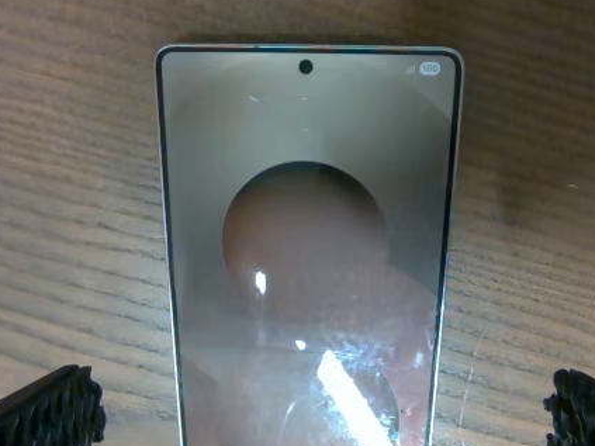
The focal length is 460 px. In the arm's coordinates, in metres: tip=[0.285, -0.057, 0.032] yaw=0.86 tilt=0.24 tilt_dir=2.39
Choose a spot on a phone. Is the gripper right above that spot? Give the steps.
Phone: at (310, 128)
Where the gripper would land: (330, 326)
Error right in the picture ≈ -0.006 m
Error up in the picture ≈ 0.054 m
Picture right, in the arm's axes = (cos(yaw), sin(yaw)) = (cos(0.86), sin(0.86)) = (0.652, 0.758)
Picture up, in the arm's axes = (-sin(yaw), cos(yaw)) = (-0.758, 0.652)
Move = error right * picture right + error up * picture up = -0.006 * (0.652, 0.758) + 0.054 * (-0.758, 0.652) = (-0.045, 0.031) m
New position = tip + move = (0.285, -0.057) + (-0.045, 0.031) = (0.240, -0.026) m
Distance to move = sqrt((-0.045)^2 + 0.031^2) = 0.055 m
Lined up (within 0.02 m)? 0.055 >= 0.02, so no
